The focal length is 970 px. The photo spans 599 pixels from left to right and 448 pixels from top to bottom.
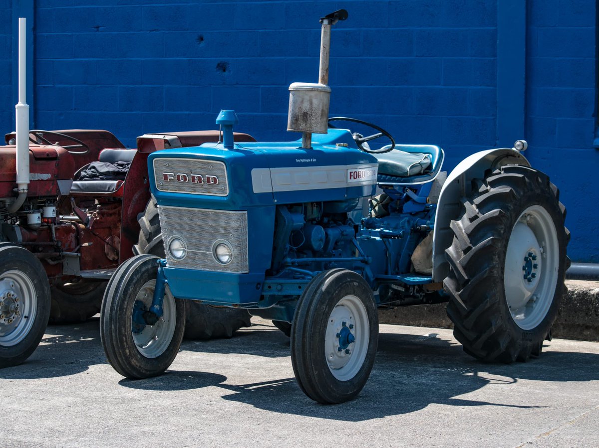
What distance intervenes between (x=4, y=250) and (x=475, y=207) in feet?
9.64

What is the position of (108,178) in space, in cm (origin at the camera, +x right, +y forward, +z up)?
(-149, 754, 36)

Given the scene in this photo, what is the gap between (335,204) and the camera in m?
5.77

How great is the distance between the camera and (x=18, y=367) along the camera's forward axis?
19.9 feet

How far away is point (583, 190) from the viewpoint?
8125mm

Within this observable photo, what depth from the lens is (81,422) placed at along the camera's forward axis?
4707 mm

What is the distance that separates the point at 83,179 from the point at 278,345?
2.09m

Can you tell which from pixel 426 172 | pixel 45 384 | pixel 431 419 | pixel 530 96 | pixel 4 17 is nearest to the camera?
pixel 431 419

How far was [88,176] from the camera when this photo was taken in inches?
298

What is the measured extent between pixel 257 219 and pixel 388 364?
1554 mm

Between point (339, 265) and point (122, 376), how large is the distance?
4.75 feet

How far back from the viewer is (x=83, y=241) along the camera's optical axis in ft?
23.9

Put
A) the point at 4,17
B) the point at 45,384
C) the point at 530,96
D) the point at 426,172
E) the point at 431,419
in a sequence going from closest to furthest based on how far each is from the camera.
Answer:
the point at 431,419
the point at 45,384
the point at 426,172
the point at 530,96
the point at 4,17

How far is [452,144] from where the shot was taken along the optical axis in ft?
28.0

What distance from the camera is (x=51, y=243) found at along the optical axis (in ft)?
22.7

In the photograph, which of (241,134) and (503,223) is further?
(241,134)

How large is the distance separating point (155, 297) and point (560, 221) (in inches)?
110

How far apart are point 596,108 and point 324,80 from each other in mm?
3586

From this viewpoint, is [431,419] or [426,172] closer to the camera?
[431,419]

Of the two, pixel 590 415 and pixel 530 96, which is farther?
pixel 530 96

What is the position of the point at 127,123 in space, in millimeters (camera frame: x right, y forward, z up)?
(-1748, 9781, 1022)

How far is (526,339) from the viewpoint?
240 inches

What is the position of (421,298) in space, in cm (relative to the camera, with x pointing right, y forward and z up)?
(81, 643, -50)
